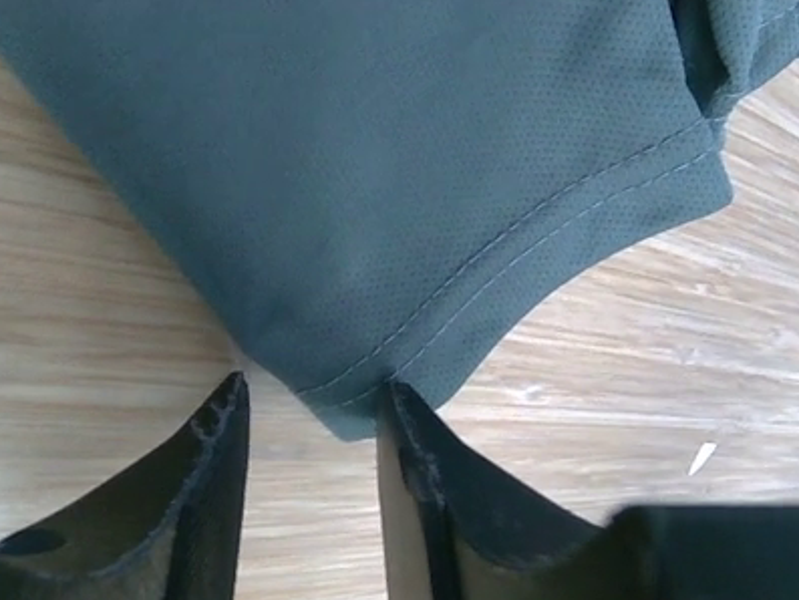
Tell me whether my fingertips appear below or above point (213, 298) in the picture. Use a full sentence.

In the picture, the fingertips are below point (213, 298).

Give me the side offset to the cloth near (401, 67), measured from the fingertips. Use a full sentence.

The horizontal offset in the image from the tool tip to the cloth near (401, 67) is 0.6 in to the right.

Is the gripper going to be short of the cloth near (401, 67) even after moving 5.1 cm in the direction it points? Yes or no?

no

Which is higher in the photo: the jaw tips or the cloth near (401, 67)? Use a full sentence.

In the photo, the cloth near (401, 67) appears higher than the jaw tips.

